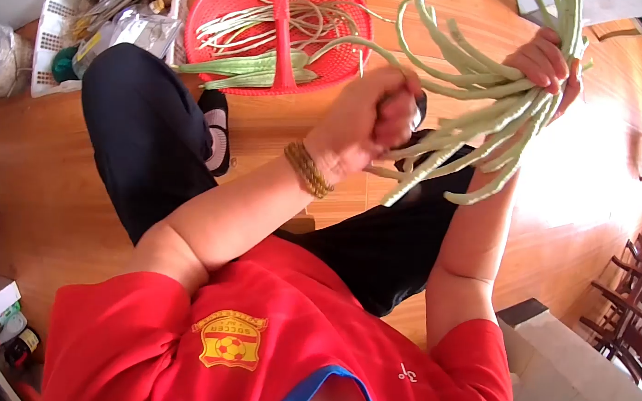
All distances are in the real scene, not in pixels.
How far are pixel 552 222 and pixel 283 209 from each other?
4.535 feet

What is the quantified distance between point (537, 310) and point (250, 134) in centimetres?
143.3

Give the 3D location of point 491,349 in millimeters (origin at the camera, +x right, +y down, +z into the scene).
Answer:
(165, 144, 210)

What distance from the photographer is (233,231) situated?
0.904ft

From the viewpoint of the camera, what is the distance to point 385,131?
264 millimetres

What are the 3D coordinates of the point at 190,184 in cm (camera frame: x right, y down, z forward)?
(-16.8, -1.9, 34.3)

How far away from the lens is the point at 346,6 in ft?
1.92

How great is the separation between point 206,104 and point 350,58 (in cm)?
38.4

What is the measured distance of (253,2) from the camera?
580mm

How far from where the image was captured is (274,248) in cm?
35.8

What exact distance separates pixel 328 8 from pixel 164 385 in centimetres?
77.5

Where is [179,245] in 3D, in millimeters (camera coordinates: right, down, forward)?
(-135, 45, 248)

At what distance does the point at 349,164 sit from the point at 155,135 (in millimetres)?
223

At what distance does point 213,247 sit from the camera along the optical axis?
0.887 feet

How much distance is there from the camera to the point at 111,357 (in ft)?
0.36

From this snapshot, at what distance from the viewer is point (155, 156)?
291 mm

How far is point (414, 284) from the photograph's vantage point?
1.302 feet
